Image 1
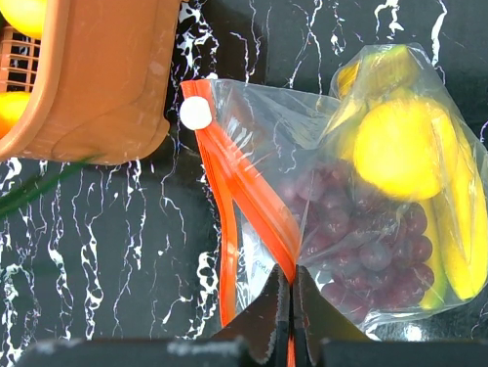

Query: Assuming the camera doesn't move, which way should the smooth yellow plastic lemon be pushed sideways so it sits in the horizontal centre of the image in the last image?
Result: left
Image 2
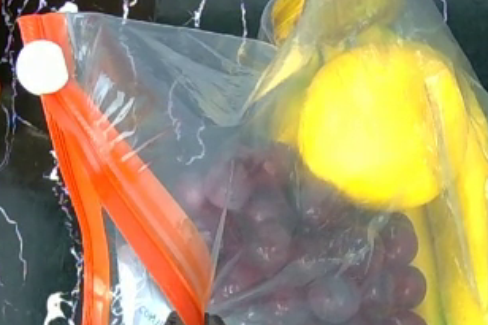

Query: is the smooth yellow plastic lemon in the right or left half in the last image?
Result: right
